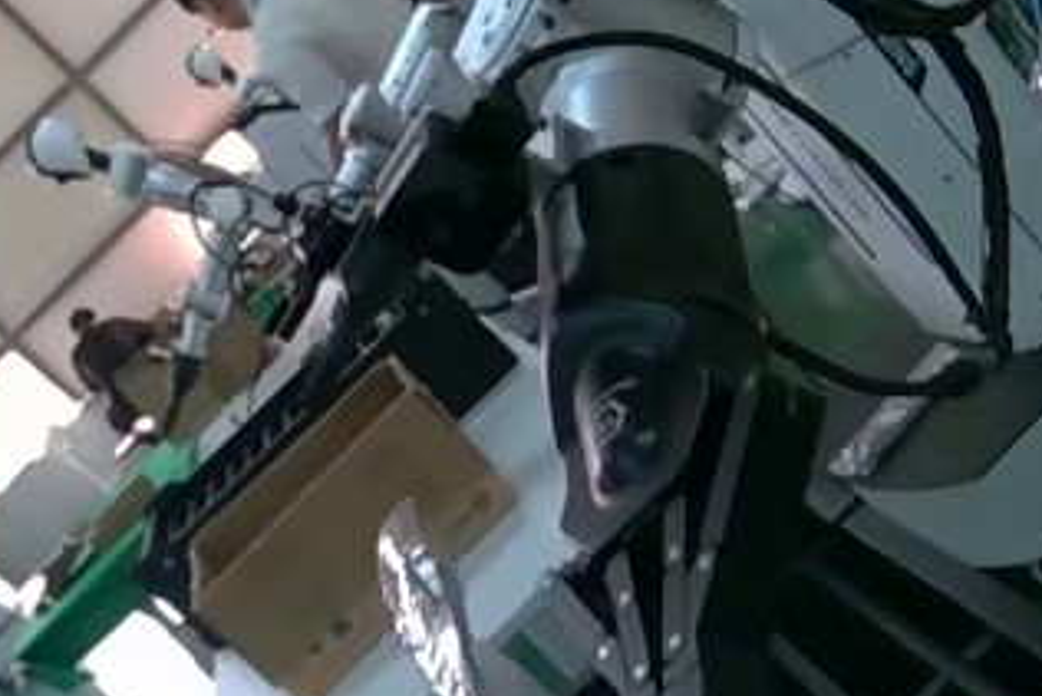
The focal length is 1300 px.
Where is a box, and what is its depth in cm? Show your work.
Location: (281, 565)
Endpoints: (231, 645), (453, 424)
Size in pixels = sqrt((453 - 231)**2 + (645 - 424)**2) = 313 px
Real size ~ 30.3 cm
Depth = focal length * real size / size in pixels = 1300 * 30.3 / 313 = 125.8 cm
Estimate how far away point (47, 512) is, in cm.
639.9
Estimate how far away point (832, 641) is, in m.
0.541
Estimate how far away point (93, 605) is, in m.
2.735
